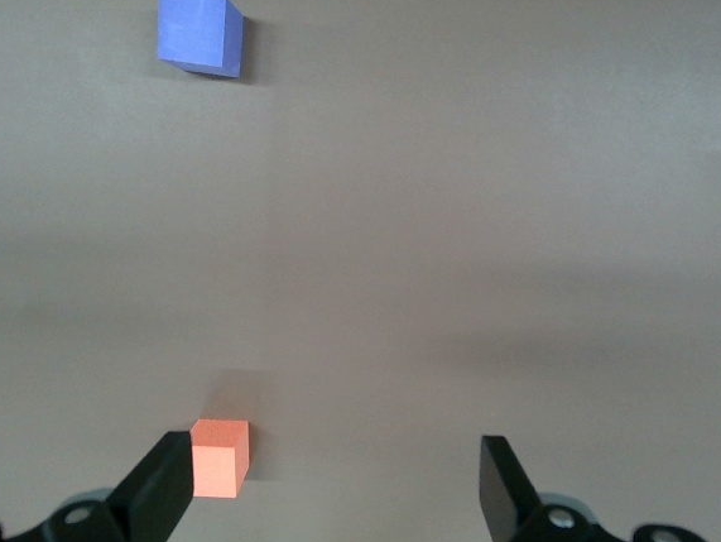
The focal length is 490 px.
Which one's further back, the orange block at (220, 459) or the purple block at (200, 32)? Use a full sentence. Depth comparison of the orange block at (220, 459) and the purple block at (200, 32): the farther is the orange block.
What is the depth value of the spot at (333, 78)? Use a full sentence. The spot at (333, 78) lies at roughly 0.502 m from the camera.
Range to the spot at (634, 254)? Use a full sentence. The camera sees the spot at (634, 254) at a depth of 0.539 m.
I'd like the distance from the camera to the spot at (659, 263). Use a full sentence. Measured from the camera, the spot at (659, 263) is 0.541 m away.
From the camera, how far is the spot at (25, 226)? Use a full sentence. Looking through the camera, the spot at (25, 226) is about 0.541 m away.
